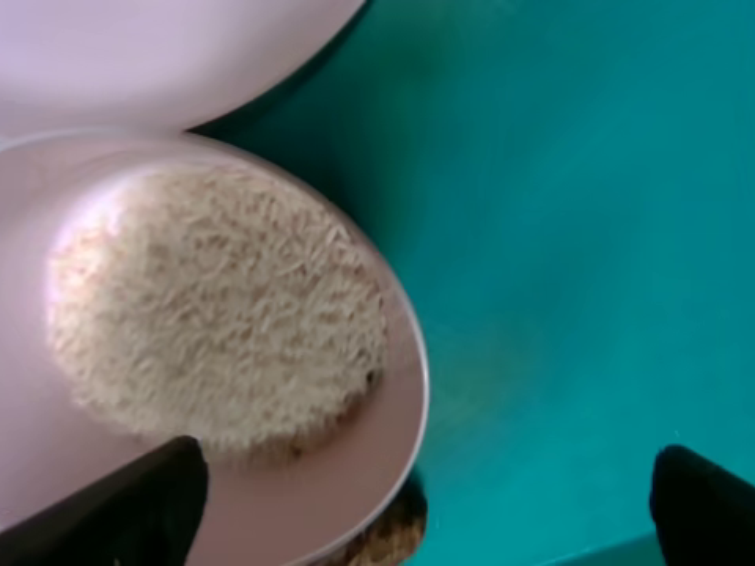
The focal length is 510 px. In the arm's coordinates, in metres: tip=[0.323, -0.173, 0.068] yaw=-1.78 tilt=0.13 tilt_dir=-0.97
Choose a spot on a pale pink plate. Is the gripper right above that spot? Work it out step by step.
Pale pink plate: pixel (18, 448)
Where the gripper would land: (416, 382)
Offset right in the image: about -0.105 m
Offset up in the image: about -0.025 m
Image right, in the arm's axes = (cos(yaw), sin(yaw)) = (cos(-1.78), sin(-1.78)) = (-0.208, -0.978)
Image up, in the arm's axes = (-sin(yaw), cos(yaw)) = (0.978, -0.208)
Move = offset right * image right + offset up * image up = -0.105 * (-0.208, -0.978) + (-0.025) * (0.978, -0.208) = (-0.003, 0.108) m
New position = tip + move = (0.323, -0.173) + (-0.003, 0.108) = (0.320, -0.065) m
Length of the move = sqrt((-0.003)^2 + 0.108^2) = 0.108 m
Lined up (within 0.02 m)? 0.108 >= 0.02, so no
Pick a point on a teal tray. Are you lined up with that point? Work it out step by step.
Teal tray: pixel (546, 140)
Where the gripper would land: (416, 382)
Offset right in the image: about 0.041 m
Offset up in the image: about 0.052 m
Image right, in the arm's axes = (cos(yaw), sin(yaw)) = (cos(-1.78), sin(-1.78)) = (-0.208, -0.978)
Image up, in the arm's axes = (-sin(yaw), cos(yaw)) = (0.978, -0.208)
Move = offset right * image right + offset up * image up = 0.041 * (-0.208, -0.978) + 0.052 * (0.978, -0.208) = (0.042, -0.051) m
New position = tip + move = (0.323, -0.173) + (0.042, -0.051) = (0.365, -0.224) m
Length of the move = sqrt(0.042^2 + (-0.051)^2) = 0.066 m
Lined up (within 0.02 m)? 0.066 >= 0.02, so no
